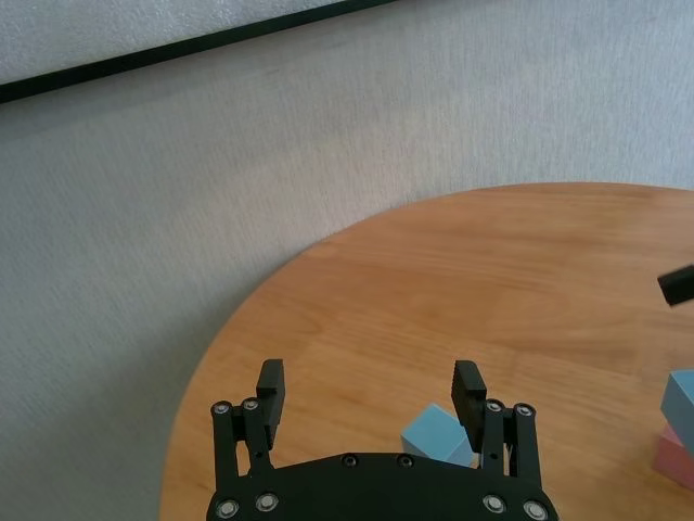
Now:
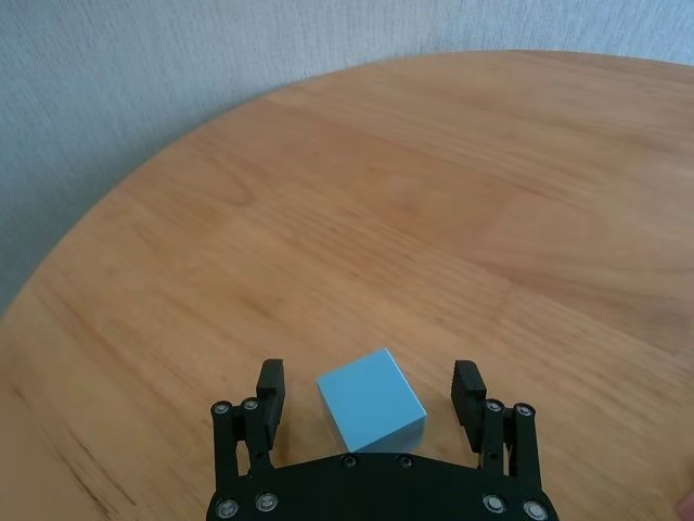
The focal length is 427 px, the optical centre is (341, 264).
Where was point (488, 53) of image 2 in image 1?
[456, 195]
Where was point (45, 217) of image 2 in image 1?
[145, 372]
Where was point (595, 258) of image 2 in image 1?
[566, 324]
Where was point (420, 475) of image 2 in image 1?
on the gripper
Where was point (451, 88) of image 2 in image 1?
[437, 225]
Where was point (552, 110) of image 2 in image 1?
[512, 228]
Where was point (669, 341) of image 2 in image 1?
[625, 367]
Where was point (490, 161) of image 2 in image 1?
[479, 272]
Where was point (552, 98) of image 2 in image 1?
[510, 220]
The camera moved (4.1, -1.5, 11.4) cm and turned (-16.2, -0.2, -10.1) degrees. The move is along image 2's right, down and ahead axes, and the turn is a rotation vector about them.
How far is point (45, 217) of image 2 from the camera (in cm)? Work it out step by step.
Match in image 1: (145, 372)
Lens distortion: small
Without the rotation = (145, 372) rotated by (16.2, 0.2, 10.1) degrees = (145, 215)
Disparity in x = 145 − 45 = 100 px
Pixels from centre = 145 − 341 = -196 px
Depth = (focal length × move right − pixels from centre × move ahead) ÷ disparity = (427 × 4.1 − (-196) × 11.4) ÷ 100 = (1750.7 − (-2234.4)) ÷ 100 = 3985.1 ÷ 100 = 39.9 cm
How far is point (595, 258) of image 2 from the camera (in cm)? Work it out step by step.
Match in image 1: (566, 324)
Lens distortion: small
Without the rotation = (566, 324) rotated by (16.2, 0.2, 10.1) degrees = (562, 242)
Disparity in x = 562 − 595 = -33 px
Pixels from centre = 562 − 341 = 221 px
Depth = (focal length × move right − pixels from centre × move ahead) ÷ disparity = (427 × 4.1 − 221 × 11.4) ÷ (-33) = (1750.7 − 2519.4) ÷ (-33) = -768.7 ÷ (-33) = 23.3 cm
